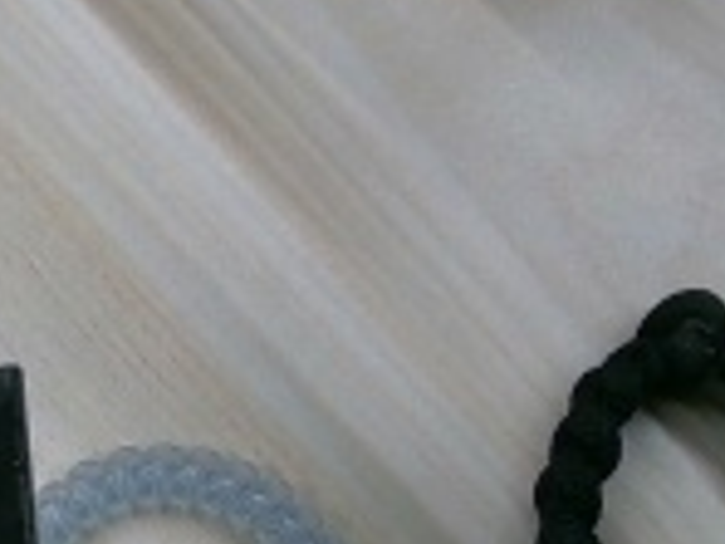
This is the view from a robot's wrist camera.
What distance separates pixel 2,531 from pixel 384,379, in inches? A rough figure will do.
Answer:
3 inches
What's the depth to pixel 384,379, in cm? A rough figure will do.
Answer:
15 centimeters
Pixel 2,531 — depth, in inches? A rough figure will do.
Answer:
3 inches
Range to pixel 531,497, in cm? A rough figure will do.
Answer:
14 centimeters
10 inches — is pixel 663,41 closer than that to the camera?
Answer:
Yes
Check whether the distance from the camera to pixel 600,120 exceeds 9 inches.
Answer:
No
